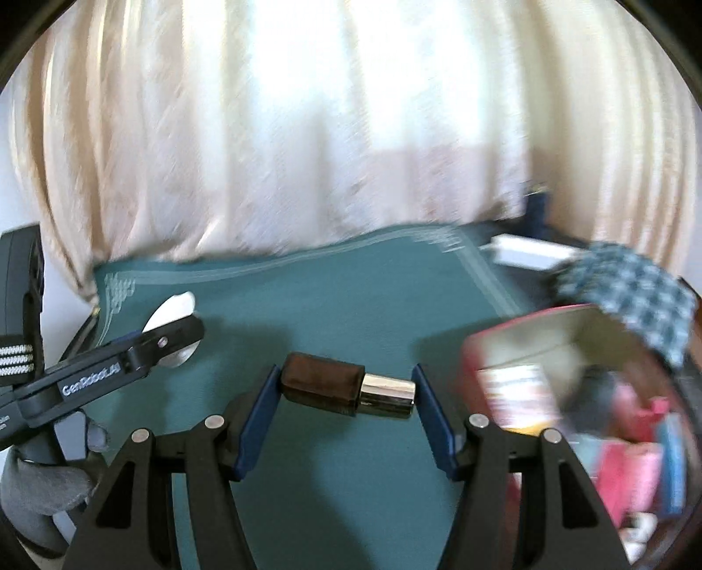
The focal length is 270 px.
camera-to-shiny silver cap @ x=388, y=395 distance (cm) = 10.4
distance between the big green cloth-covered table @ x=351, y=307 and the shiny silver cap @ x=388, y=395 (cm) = 22.6
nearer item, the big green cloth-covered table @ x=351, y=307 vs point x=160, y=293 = big green cloth-covered table @ x=351, y=307
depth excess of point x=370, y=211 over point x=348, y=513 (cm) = 32.0
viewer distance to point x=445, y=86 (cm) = 32.9
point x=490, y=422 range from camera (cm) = 7.4
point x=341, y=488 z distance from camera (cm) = 16.3
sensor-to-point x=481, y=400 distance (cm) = 15.8
